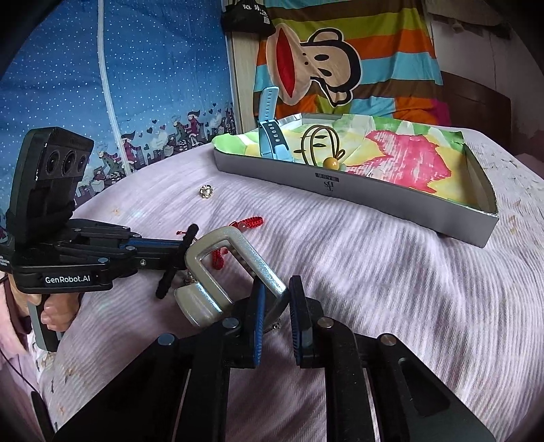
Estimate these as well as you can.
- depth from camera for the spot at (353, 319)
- Looking through the camera, the spot at (353, 319) is about 0.101m away.
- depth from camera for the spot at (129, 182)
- Looking through the camera, the spot at (129, 182) is about 0.245m away.
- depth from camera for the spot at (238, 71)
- Looking through the camera, the spot at (238, 71) is about 1.078m away.
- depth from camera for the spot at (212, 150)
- Looking through the camera, the spot at (212, 150) is about 0.324m away.
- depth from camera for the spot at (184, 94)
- Looking through the camera, the spot at (184, 94) is about 0.804m away.
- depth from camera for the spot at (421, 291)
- Looking through the camera, the spot at (421, 291) is about 0.098m away.
